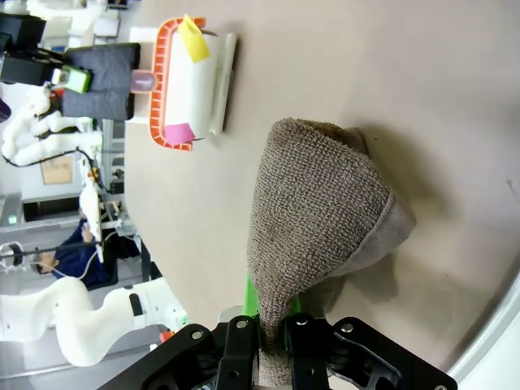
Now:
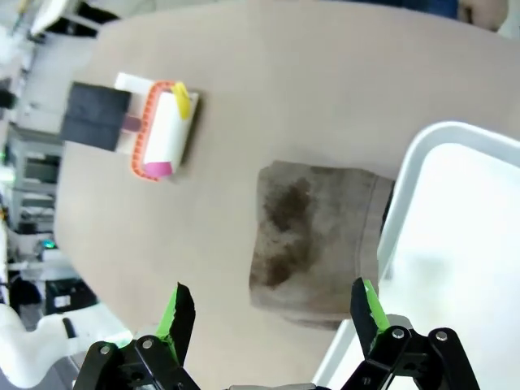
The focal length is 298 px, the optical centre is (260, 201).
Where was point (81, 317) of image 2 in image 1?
[150, 291]
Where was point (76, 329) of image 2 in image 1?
[144, 305]
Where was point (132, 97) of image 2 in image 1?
[141, 48]
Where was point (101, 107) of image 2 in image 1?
[103, 69]
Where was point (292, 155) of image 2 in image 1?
[372, 112]
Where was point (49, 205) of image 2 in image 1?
hidden
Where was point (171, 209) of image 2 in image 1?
[215, 187]
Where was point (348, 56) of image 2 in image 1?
out of view
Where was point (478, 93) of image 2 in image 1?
out of view
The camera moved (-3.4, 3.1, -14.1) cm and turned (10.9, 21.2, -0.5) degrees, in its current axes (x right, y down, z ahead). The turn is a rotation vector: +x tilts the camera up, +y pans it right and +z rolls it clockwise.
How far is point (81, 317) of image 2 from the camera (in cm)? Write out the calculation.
In image 1: (150, 291)
Lens distortion: too large to triangulate
Depth ≈ 61.9 cm
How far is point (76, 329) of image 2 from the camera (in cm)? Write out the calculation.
In image 1: (144, 305)
Lens distortion: too large to triangulate
Depth ≈ 57.9 cm
